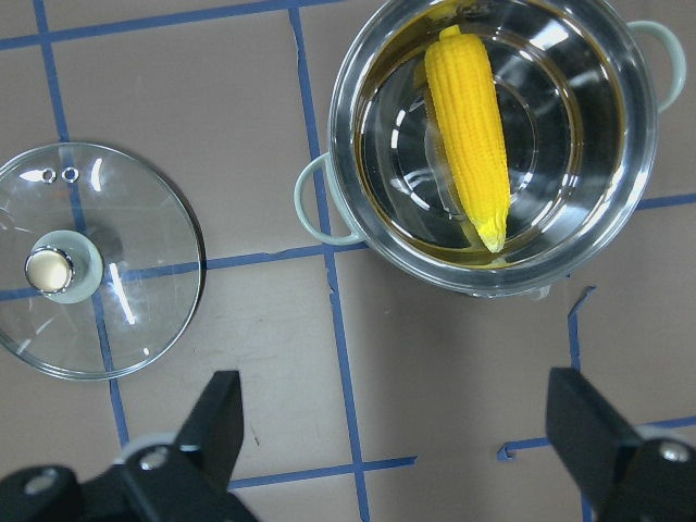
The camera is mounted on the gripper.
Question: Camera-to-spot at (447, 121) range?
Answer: 412 mm.

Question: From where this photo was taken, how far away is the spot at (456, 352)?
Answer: 522 mm.

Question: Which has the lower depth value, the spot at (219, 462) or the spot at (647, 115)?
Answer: The spot at (219, 462).

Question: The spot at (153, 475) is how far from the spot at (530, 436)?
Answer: 514 mm.

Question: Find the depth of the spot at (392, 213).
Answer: 456 mm.

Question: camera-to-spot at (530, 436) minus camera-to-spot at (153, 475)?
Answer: 441 mm.

